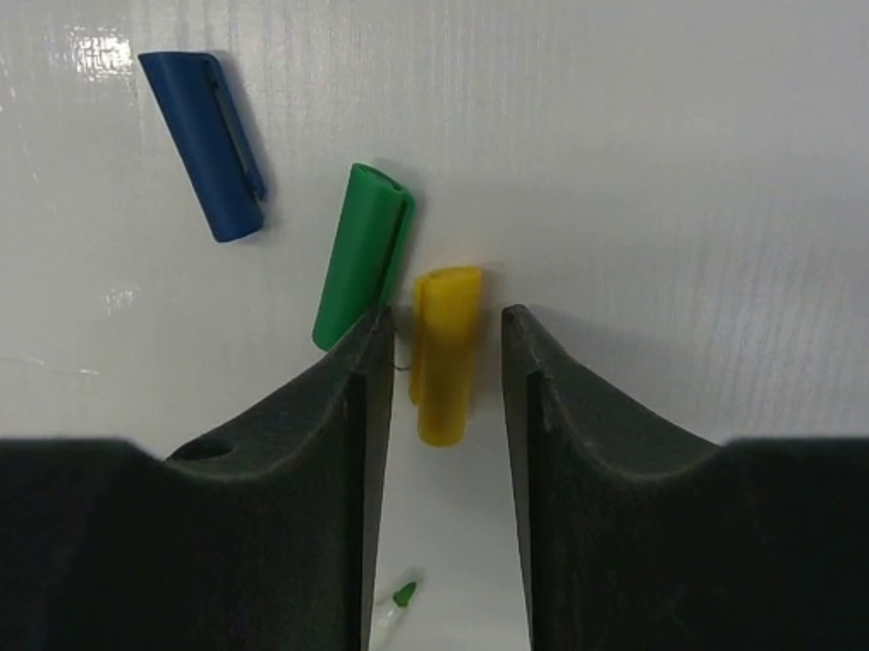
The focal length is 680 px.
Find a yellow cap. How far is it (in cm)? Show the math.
Position in the image: (445, 294)
Endpoints: (412, 354), (474, 357)
Span in the image = sqrt((474 - 412)^2 + (357 - 354)^2) = 62 px
Actual span: about 1.4 cm
Depth = focal length * actual span / span in the image = 680 * 1.4 / 62 = 15.4 cm
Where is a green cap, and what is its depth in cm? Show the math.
Position in the image: (376, 213)
Endpoints: (332, 254), (399, 270)
Span in the image = sqrt((399 - 332)^2 + (270 - 254)^2) = 69 px
Actual span: about 1.5 cm
Depth = focal length * actual span / span in the image = 680 * 1.5 / 69 = 14.8 cm
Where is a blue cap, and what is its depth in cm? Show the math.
Position in the image: (189, 85)
Endpoints: (175, 52), (251, 233)
Span in the image = sqrt((251 - 175)^2 + (233 - 52)^2) = 196 px
Actual span: about 4.0 cm
Depth = focal length * actual span / span in the image = 680 * 4.0 / 196 = 13.9 cm
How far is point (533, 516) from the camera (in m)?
0.088
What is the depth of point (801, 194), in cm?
13.5
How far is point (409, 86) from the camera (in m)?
0.139
